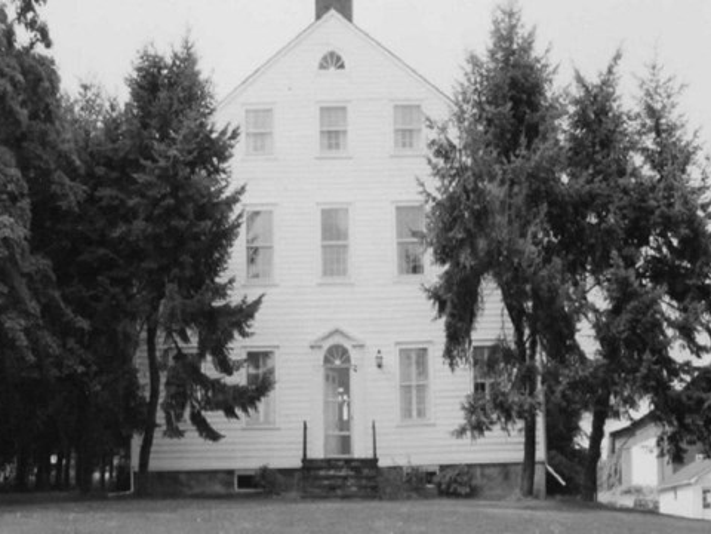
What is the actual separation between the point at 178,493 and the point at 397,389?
20.2ft

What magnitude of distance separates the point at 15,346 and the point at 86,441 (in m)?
4.94

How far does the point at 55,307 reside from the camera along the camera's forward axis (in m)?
29.0

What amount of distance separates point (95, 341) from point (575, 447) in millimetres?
28441

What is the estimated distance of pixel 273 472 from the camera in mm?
33585

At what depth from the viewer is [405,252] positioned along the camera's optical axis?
34270 mm

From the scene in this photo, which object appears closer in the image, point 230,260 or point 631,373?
point 631,373

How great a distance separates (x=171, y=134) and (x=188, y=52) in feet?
8.06

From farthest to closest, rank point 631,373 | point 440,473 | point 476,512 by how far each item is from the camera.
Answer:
1. point 440,473
2. point 631,373
3. point 476,512

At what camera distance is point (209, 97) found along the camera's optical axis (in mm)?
31474

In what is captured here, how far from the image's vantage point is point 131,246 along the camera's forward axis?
29.9m

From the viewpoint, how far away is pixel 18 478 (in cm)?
4474

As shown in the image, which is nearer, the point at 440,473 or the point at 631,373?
the point at 631,373

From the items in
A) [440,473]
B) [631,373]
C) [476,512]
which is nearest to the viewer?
[476,512]

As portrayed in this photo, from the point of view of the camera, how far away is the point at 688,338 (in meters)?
28.1

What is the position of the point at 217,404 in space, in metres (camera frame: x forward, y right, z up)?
(29.92, -3.13, -3.09)

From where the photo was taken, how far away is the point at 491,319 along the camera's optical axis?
3384 centimetres

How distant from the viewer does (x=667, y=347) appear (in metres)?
27.6

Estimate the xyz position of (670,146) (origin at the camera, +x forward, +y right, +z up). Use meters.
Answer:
(28.92, 6.89, 2.64)

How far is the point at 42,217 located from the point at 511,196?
1106 cm

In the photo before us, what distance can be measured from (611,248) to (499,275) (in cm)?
273

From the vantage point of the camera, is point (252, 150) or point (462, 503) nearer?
point (462, 503)

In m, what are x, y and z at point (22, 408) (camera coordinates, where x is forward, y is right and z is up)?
(31.28, -7.84, -3.33)
